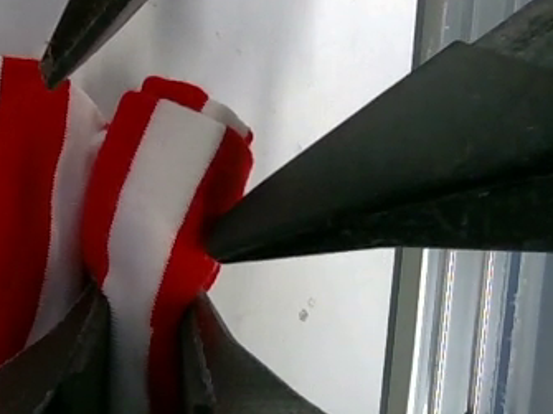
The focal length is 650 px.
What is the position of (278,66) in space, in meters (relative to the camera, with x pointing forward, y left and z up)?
(0.200, 0.000, 0.043)

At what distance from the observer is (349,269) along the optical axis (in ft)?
0.757

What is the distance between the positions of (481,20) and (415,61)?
0.041m

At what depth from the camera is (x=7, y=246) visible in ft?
0.431

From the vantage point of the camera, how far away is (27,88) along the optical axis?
5.35 inches

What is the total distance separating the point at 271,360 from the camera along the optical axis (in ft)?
0.686

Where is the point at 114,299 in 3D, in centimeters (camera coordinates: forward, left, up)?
(12.3, 3.2, -1.8)

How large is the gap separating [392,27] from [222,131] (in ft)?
0.409

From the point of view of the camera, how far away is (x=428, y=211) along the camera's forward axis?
89 millimetres

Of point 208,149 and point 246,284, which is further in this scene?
point 246,284

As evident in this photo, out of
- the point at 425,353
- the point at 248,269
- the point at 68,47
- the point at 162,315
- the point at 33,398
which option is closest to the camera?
the point at 33,398

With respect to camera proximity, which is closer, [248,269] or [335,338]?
[248,269]

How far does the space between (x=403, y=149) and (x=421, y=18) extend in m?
0.162

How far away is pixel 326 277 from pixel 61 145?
0.112m

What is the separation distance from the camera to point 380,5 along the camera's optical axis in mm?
230

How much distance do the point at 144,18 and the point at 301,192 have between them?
0.081 m

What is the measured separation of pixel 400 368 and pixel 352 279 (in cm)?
4.8

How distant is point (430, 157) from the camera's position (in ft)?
0.300

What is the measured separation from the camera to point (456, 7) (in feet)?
0.845

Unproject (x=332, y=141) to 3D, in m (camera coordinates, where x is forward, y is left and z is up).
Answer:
(0.121, -0.010, 0.012)

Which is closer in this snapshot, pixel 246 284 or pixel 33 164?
pixel 33 164

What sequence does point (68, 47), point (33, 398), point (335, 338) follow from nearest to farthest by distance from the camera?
point (33, 398), point (68, 47), point (335, 338)

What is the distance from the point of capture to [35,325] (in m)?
0.135
